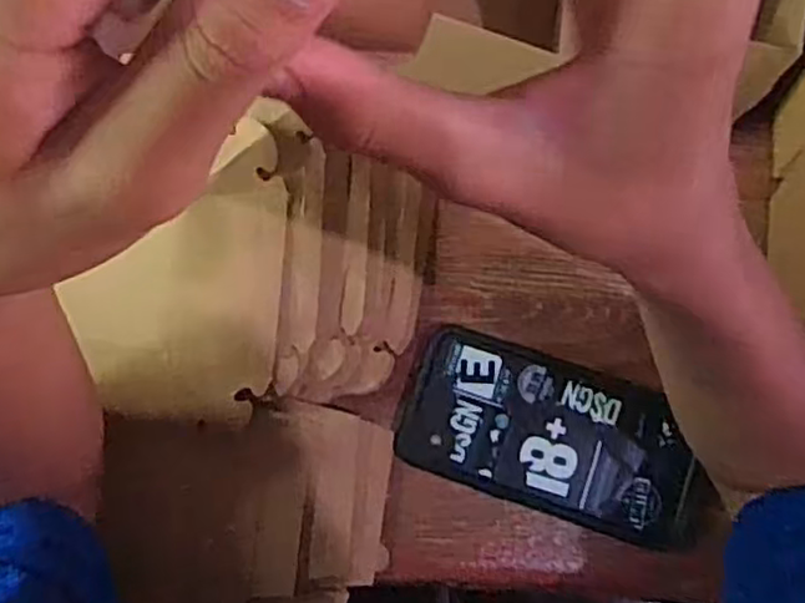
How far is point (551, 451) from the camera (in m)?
0.399
